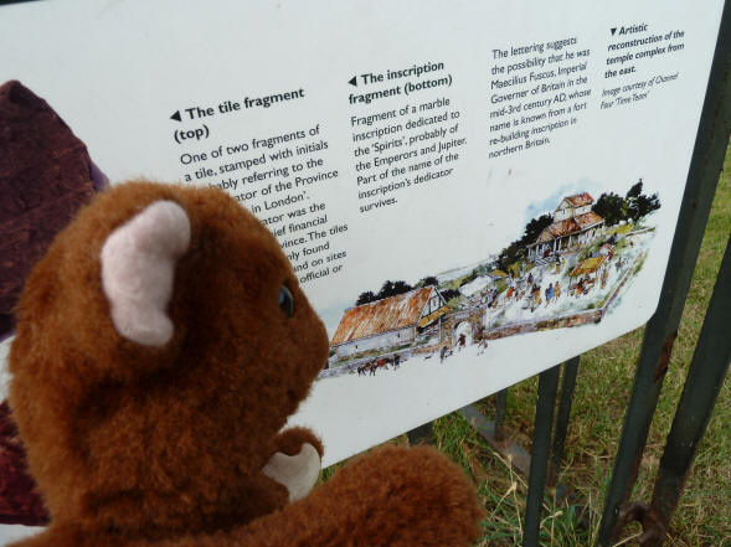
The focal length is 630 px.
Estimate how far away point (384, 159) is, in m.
0.26
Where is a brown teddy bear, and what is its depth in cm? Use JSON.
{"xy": [196, 393], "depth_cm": 17.7}
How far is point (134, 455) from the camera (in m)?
0.17
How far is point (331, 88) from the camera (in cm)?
23.9
